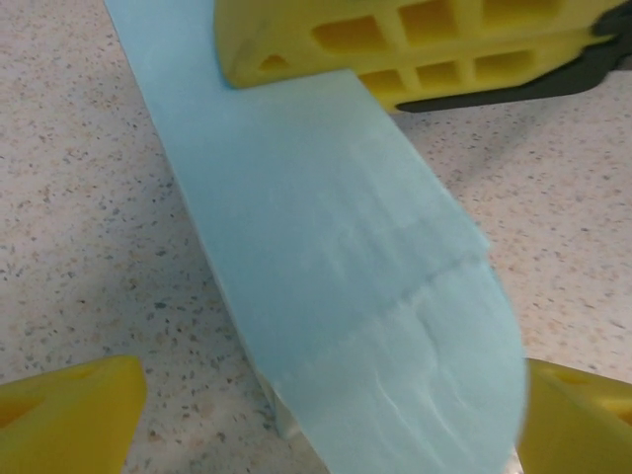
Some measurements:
What left/right and up/down correction puts the paper box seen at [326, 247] dead ahead of the jaws? No need to be exact.
Answer: 0cm right and 4cm up, then it's aligned.
Please report the distance between the lens and the paper box. No need to be exact.
Answer: Roughly 6cm.
